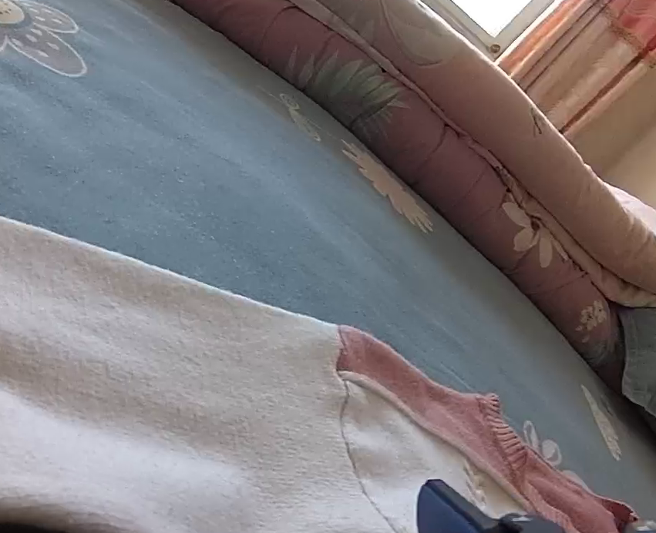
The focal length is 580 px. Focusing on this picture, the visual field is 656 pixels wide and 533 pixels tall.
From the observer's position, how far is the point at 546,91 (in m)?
2.209

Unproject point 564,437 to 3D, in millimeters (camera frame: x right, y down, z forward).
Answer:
(221, 150, 482)

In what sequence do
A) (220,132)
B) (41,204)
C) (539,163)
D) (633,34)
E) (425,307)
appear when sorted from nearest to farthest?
(41,204) → (220,132) → (425,307) → (539,163) → (633,34)

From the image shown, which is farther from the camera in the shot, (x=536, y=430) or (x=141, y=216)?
(x=536, y=430)

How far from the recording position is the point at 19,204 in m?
0.197

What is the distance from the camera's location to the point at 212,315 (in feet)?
0.714

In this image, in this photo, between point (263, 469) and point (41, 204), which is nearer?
point (263, 469)

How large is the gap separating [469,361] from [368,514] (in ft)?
0.920

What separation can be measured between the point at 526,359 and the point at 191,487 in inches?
19.88

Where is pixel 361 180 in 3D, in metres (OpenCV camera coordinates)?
(0.035, -0.090, 0.596)

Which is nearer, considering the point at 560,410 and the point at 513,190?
the point at 560,410

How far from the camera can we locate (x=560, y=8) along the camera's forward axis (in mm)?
2033

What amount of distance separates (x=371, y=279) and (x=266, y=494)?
259 mm

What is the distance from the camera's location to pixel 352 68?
30.27 inches

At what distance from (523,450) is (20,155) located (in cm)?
33.3

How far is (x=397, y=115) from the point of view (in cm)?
78.6

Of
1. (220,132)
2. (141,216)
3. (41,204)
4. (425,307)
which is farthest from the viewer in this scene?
(425,307)

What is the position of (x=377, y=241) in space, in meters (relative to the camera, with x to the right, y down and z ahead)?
(0.041, -0.021, 0.480)

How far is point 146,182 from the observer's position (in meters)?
0.280

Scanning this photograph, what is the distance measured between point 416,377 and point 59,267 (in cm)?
20.7

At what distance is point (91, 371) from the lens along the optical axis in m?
0.148

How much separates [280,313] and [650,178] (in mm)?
2315

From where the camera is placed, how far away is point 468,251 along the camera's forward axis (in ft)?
2.527
